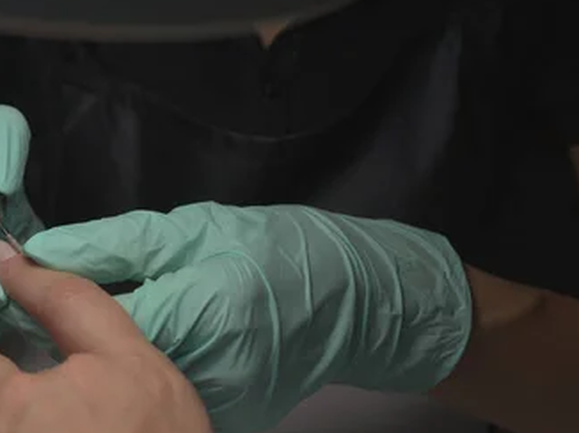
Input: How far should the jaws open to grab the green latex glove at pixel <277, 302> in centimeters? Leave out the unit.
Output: 9.8
